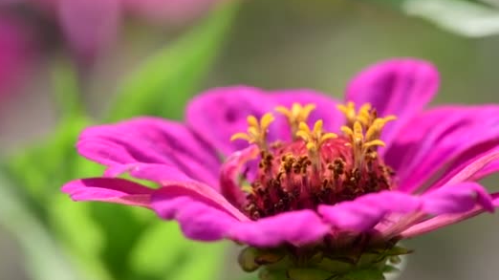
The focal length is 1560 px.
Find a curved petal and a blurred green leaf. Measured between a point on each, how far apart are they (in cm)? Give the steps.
Curved petal: at (231, 226), depth ≈ 20.0 cm
Blurred green leaf: at (174, 70), depth ≈ 30.0 cm
Offset across the image ≈ 2.7 cm
Depth offset = 30.0 - 20.0 = 10.0 cm
Distance = √(offset across the image² + depth offset²) = √(2.7² + 10.0²) = 10.4 cm
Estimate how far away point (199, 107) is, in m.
0.25
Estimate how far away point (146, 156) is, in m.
0.23
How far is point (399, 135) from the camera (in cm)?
25.4
